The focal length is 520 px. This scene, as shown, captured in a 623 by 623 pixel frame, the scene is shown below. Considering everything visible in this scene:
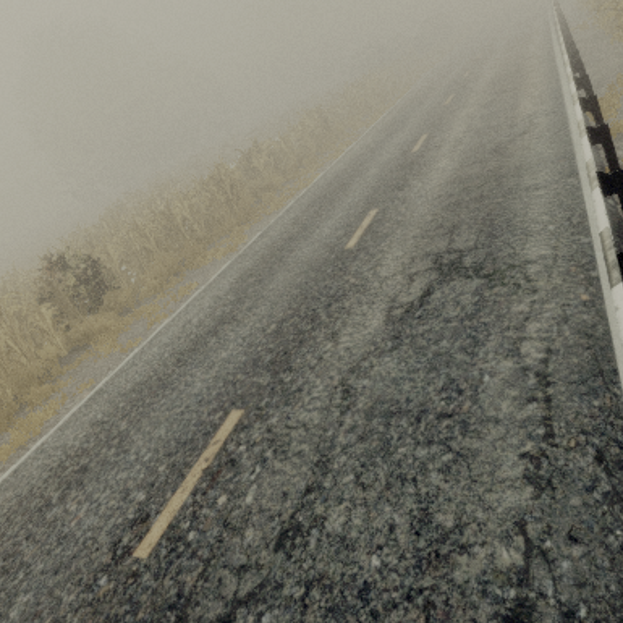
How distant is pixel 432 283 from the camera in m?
6.69

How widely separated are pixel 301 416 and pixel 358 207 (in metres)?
6.60

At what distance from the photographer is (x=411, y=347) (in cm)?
566

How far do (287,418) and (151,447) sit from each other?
1.71 meters

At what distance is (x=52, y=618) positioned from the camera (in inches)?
170

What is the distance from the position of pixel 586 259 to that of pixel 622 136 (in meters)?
4.68

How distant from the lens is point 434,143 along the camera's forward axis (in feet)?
43.9

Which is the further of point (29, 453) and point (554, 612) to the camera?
point (29, 453)

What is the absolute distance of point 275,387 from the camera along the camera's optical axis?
598cm

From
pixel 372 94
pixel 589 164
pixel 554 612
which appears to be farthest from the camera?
pixel 372 94

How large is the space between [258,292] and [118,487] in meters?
4.21

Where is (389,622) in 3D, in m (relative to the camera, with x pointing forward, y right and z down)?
(3.36, 0.42, 1.74)

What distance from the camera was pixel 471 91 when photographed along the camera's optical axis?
18226 millimetres

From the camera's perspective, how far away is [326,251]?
9342mm

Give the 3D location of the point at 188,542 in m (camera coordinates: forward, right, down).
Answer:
(4.45, -1.02, 1.82)

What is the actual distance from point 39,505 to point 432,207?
723cm

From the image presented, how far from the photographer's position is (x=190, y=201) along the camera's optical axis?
15647mm

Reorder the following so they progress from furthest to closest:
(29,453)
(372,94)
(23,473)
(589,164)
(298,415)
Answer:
(372,94)
(29,453)
(23,473)
(589,164)
(298,415)

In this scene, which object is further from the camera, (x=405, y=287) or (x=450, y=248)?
(x=450, y=248)

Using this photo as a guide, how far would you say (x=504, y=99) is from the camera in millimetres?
14843

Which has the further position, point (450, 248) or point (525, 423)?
point (450, 248)
